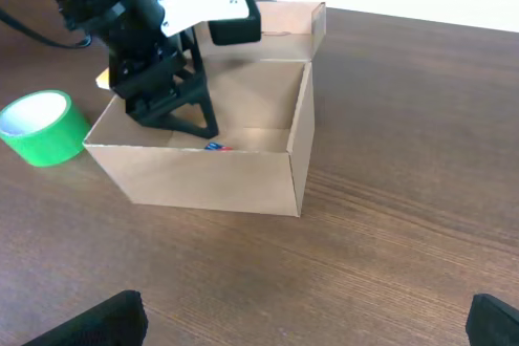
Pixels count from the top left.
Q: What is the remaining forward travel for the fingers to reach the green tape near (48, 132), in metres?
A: 0.316
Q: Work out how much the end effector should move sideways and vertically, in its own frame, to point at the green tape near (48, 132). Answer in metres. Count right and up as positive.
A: [-0.310, -0.040]
